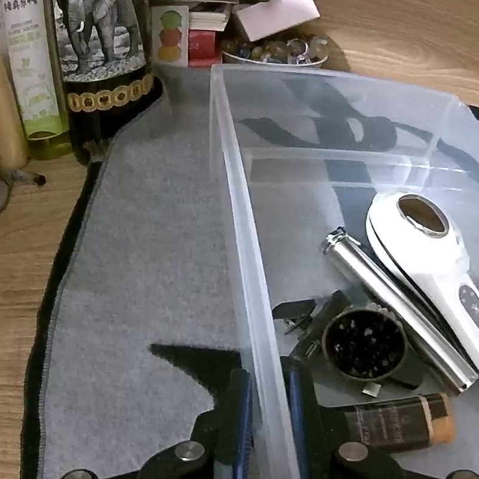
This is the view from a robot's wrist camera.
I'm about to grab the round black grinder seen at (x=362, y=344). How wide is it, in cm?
Approximately 3.6 cm.
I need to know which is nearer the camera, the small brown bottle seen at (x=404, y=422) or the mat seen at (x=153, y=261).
The small brown bottle.
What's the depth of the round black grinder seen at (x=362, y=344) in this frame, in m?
Approximately 0.156 m.
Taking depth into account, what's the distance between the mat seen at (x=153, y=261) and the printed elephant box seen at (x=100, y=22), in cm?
Approximately 15.1 cm.
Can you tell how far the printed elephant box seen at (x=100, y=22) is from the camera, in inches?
Approximately 6.2 in.
